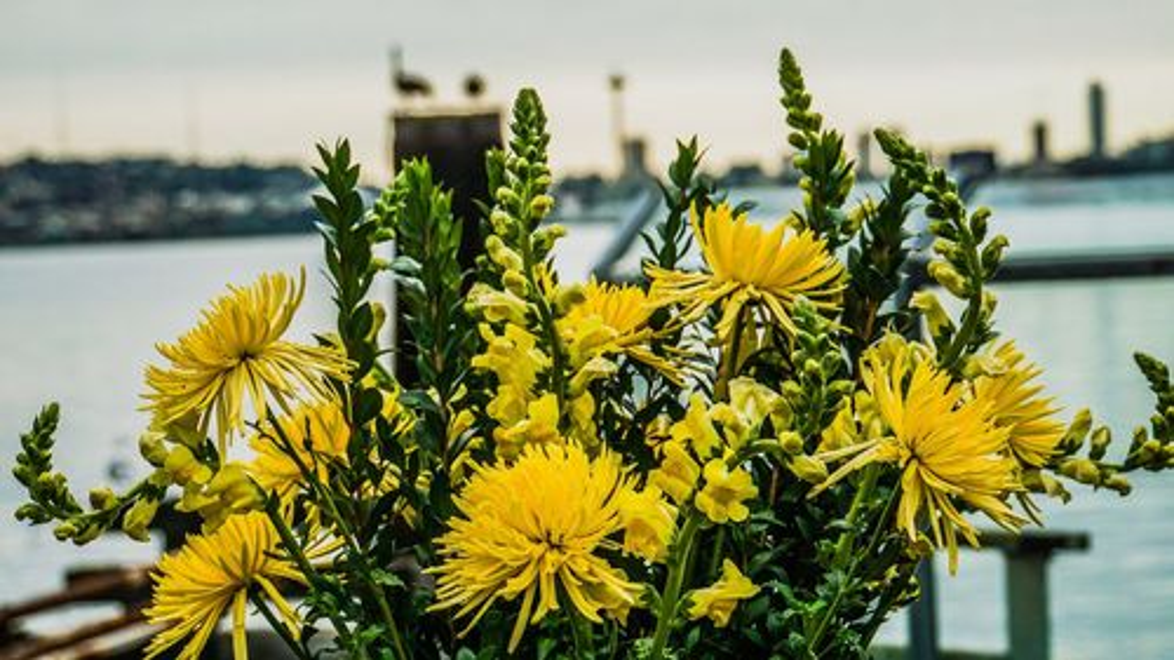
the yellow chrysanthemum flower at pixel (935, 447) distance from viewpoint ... 182 cm.
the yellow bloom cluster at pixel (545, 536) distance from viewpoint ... 179 cm.
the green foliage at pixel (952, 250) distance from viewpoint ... 192 cm.
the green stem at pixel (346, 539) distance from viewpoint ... 192 cm.
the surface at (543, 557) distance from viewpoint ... 178 cm.
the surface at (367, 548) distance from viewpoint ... 194 cm.
